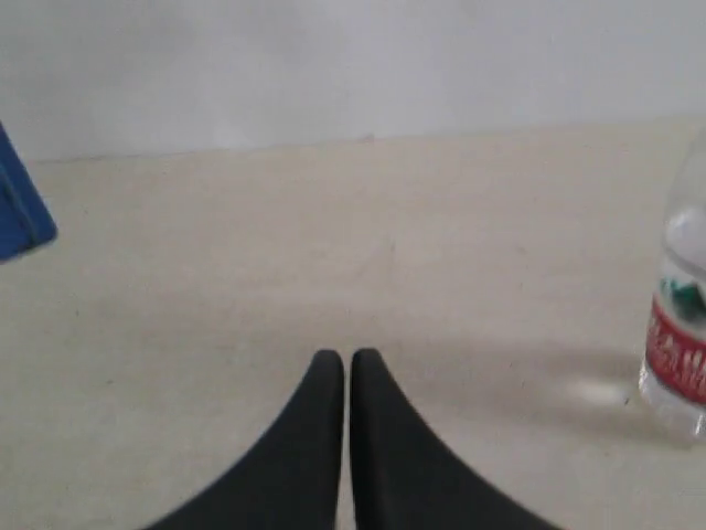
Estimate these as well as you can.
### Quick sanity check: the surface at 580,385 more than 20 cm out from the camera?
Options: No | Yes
Yes

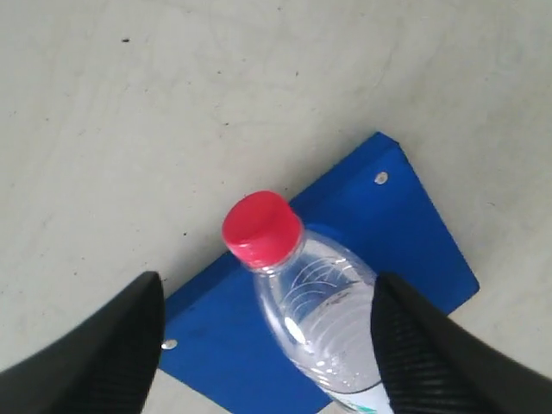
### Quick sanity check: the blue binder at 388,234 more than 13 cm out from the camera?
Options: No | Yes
Yes

